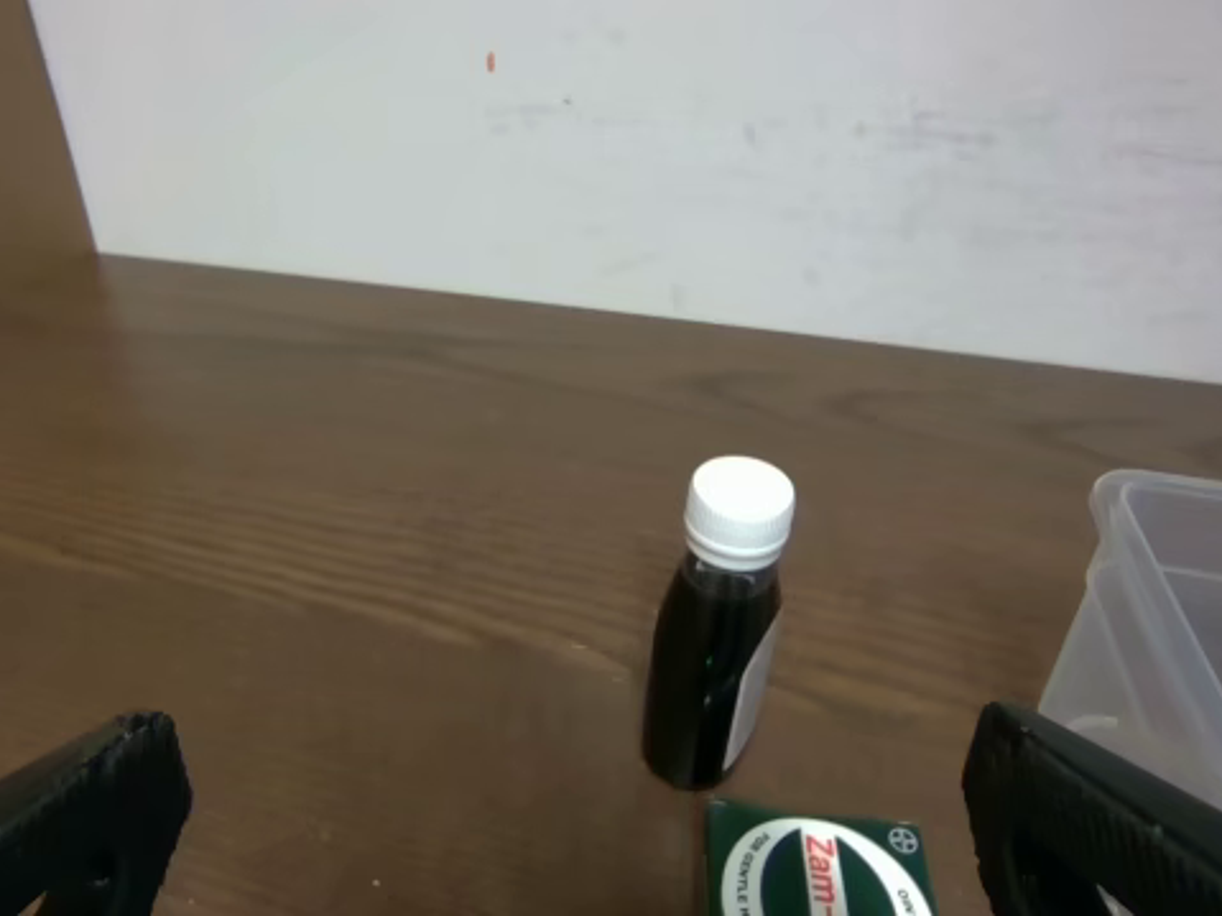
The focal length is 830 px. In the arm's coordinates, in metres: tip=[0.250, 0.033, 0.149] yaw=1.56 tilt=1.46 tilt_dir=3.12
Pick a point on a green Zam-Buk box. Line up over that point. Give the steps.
Green Zam-Buk box: at (797, 866)
Spot straight below the gripper: below the picture
Offset right in the picture ~ 0.073 m
Offset up in the picture ~ 0.071 m
Picture right, in the arm's axes = (cos(yaw), sin(yaw)) = (cos(1.56), sin(1.56)) = (0.011, 1.000)
Picture up, in the arm's axes = (-sin(yaw), cos(yaw)) = (-1.000, 0.011)
Move = offset right * picture right + offset up * picture up = 0.073 * (0.011, 1.000) + 0.071 * (-1.000, 0.011) = (-0.070, 0.074) m
New position = tip + move = (0.250, 0.033) + (-0.070, 0.074) = (0.180, 0.107) m
Length of the move = sqrt((-0.070)**2 + 0.074**2) = 0.102 m
Already lined up (within 0.02 m)? 0.102 >= 0.02, so no
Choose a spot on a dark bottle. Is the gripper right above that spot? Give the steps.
Dark bottle: at (718, 613)
Spot straight below the gripper: below the picture
Offset right in the picture ~ 0.052 m
Offset up in the picture ~ 0.120 m
Picture right, in the arm's axes = (cos(yaw), sin(yaw)) = (cos(1.56), sin(1.56)) = (0.011, 1.000)
Picture up, in the arm's axes = (-sin(yaw), cos(yaw)) = (-1.000, 0.011)
Move = offset right * picture right + offset up * picture up = 0.052 * (0.011, 1.000) + 0.120 * (-1.000, 0.011) = (-0.119, 0.053) m
New position = tip + move = (0.250, 0.033) + (-0.119, 0.053) = (0.131, 0.086) m
Length of the move = sqrt((-0.119)**2 + 0.053**2) = 0.130 m
Lined up (within 0.02 m)? 0.130 >= 0.02, so no
